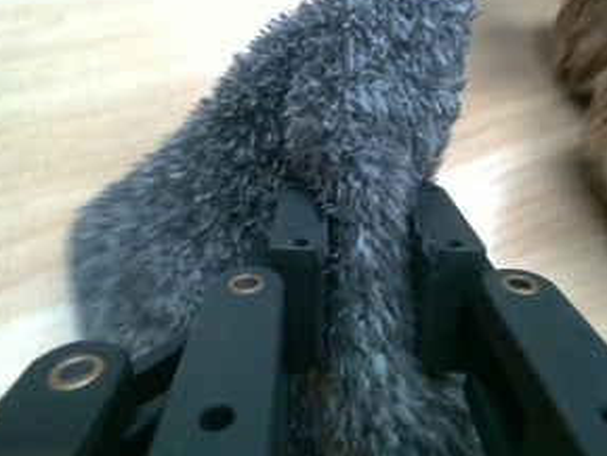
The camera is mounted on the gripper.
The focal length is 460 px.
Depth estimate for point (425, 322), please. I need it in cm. About 8.4 cm
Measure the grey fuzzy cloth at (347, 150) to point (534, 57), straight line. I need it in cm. About 19.8 cm
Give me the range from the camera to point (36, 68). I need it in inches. About 8.0 in
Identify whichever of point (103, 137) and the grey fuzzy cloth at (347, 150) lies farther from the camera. Point (103, 137)
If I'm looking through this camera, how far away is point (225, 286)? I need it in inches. About 3.0 in
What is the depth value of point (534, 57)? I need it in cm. About 23.8 cm
